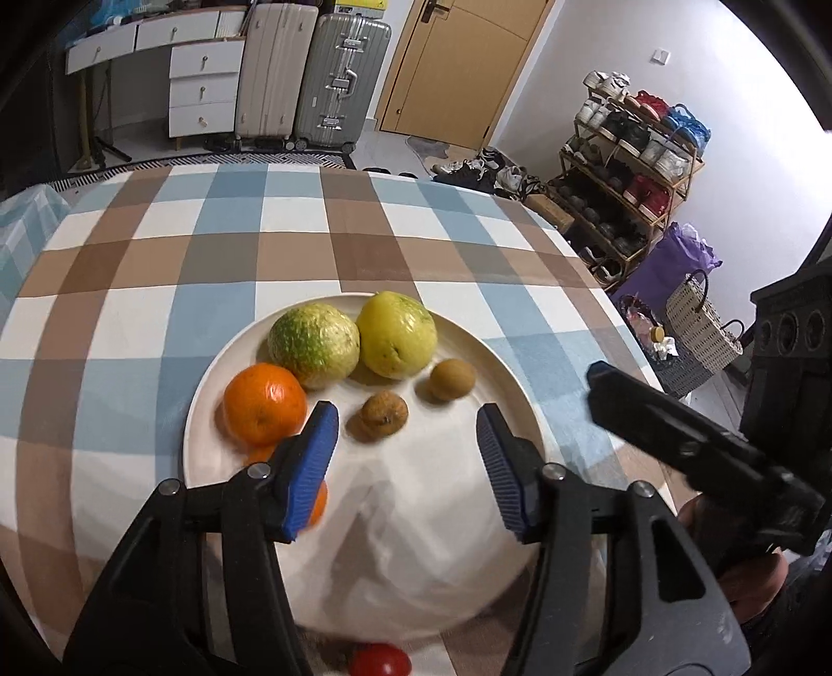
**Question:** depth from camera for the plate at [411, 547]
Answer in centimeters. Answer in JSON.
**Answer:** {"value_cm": 15.3}

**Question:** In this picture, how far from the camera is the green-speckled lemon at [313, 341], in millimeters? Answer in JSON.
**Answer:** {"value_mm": 167}

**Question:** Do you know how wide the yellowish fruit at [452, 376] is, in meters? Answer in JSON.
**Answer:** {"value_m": 0.031}

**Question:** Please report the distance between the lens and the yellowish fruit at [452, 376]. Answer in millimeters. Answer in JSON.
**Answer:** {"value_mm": 206}

